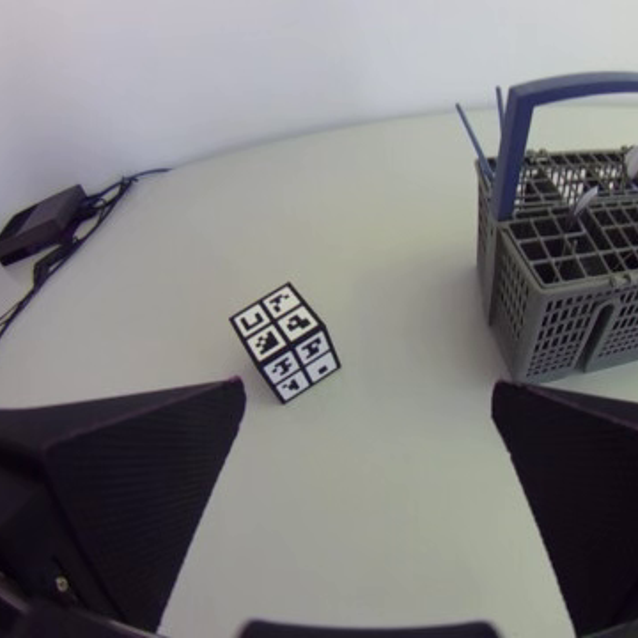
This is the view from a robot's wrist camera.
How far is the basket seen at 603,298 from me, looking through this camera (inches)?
roughly 8.6 inches

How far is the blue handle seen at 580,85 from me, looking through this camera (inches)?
roughly 7.2 inches

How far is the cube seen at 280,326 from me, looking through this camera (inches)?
roughly 11.8 inches

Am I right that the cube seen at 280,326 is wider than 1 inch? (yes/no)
yes

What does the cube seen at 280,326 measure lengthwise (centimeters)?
roughly 8.2 centimeters

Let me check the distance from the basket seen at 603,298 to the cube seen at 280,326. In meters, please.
roughly 0.227 meters

